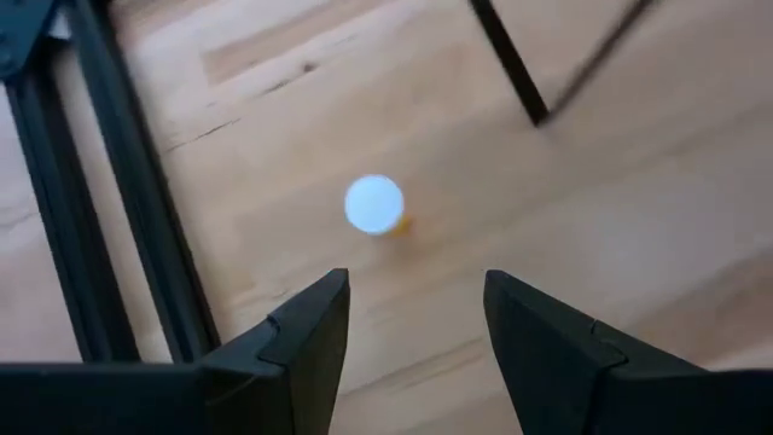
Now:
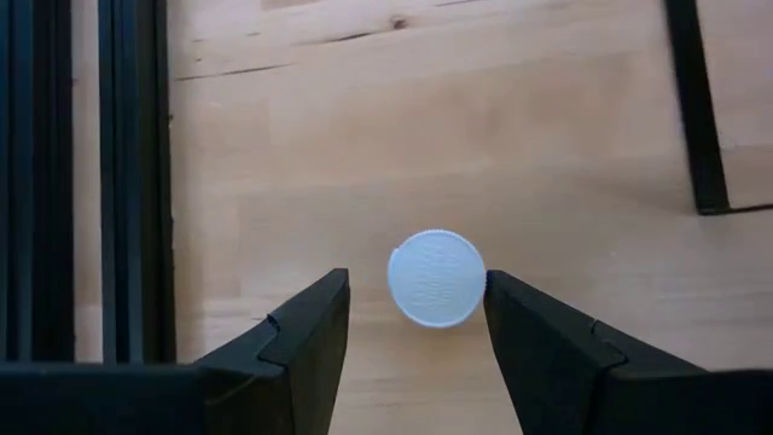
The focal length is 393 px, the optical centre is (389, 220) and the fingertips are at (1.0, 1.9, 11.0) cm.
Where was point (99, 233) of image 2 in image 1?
[144, 279]
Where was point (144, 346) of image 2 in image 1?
[197, 338]
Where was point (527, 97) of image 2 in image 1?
[406, 88]
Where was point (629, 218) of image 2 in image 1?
[496, 144]
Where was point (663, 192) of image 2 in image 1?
[510, 121]
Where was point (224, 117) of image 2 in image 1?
[207, 168]
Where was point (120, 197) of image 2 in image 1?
[150, 245]
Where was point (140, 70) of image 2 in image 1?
[139, 152]
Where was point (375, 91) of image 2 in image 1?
[306, 116]
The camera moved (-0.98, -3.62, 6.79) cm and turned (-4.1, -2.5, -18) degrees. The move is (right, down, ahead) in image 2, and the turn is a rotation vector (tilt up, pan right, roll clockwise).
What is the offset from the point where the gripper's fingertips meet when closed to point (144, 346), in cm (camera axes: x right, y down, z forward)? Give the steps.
Same point in image 1: (197, 338)
Lens distortion: small
With the camera's turn undone = (197, 338) rotated by (4.1, 2.5, 18) degrees = (198, 246)
Parallax in y = 246 - 346 = -100 px
Pixels from centre = 246 - 220 = 26 px
Depth = (focal length · move down - pixels from centre · move ahead) / parallax = (393 · (-3.62) - 26 · 6.79) / (-100) = (-1422.66 - 176.54) / (-100) = -1599.2 / (-100) = 16.0 cm
Right of the camera = (x - centre x) · depth / focal length = (144 - 389) · 16.0 / 393 = -10.0 cm
Down from the camera = (y - centre y) · depth / focal length = (346 - 220) · 16.0 / 393 = 5.1 cm
From the fingertips = (right, down, depth) - fingertips = (-10.0, 5.1, 16.0) - (1.0, 1.9, 11.0) = (-11.0, 3.2, 5.0) cm
If I closed now, would that point be between the fingertips? no
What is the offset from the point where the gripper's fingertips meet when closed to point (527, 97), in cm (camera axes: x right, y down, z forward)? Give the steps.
Same point in image 1: (406, 88)
Lens distortion: small
With the camera's turn undone = (406, 88) rotated by (4.1, 2.5, 18) degrees = (469, 71)
Parallax in x = 469 - 527 = -58 px
Pixels from centre = 469 - 389 = 80 px
Depth = (focal length · move right - pixels from centre · move ahead) / parallax = (393 · (-0.98) - 80 · 6.79) / (-58) = (-385.14 - 543.2) / (-58) = -928.34 / (-58) = 16.0 cm
Right of the camera = (x - centre x) · depth / focal length = (527 - 389) · 16.0 / 393 = 5.6 cm
Down from the camera = (y - centre y) · depth / focal length = (97 - 220) · 16.0 / 393 = -5.0 cm
From the fingertips = (right, down, depth) - fingertips = (5.6, -5.0, 16.0) - (1.0, 1.9, 11.0) = (4.6, -6.9, 5.0) cm
If I closed now, would that point be between the fingertips? no
